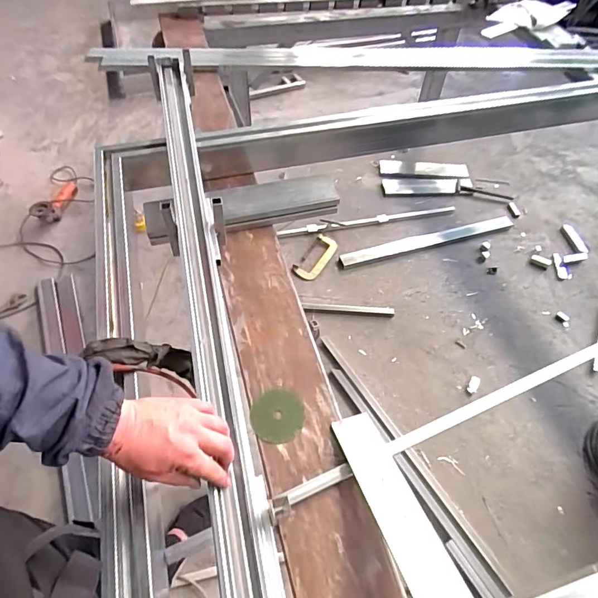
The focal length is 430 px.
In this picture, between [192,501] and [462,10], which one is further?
[462,10]

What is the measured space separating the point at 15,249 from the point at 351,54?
59.86 inches

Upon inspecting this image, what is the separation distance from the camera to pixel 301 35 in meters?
1.707

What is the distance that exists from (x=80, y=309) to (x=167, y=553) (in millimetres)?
1234

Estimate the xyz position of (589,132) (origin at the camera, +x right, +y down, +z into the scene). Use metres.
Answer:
(1.596, -0.915, 2.341)

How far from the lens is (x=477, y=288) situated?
1726 millimetres

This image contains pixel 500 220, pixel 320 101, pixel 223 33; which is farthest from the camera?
pixel 320 101

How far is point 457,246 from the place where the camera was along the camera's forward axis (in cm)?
183.6

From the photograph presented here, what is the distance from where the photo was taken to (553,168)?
7.141 ft

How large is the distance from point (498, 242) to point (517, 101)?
2.544ft

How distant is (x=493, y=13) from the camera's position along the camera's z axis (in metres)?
1.798

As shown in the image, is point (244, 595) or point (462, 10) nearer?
point (244, 595)

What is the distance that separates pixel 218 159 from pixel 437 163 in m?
1.525

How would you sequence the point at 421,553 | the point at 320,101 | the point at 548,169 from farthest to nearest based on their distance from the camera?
the point at 320,101 > the point at 548,169 > the point at 421,553

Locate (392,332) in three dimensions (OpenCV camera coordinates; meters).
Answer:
(0.354, 0.126, 1.612)

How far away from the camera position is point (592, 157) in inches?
87.90

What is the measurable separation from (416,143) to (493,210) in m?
0.950

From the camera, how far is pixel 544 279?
5.748ft

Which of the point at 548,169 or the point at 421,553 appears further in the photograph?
the point at 548,169

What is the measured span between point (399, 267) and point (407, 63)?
0.756 metres

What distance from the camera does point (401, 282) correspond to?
1.726m

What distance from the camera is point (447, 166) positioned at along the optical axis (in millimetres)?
2178

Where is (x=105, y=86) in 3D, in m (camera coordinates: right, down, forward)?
(-1.076, -1.178, 2.363)
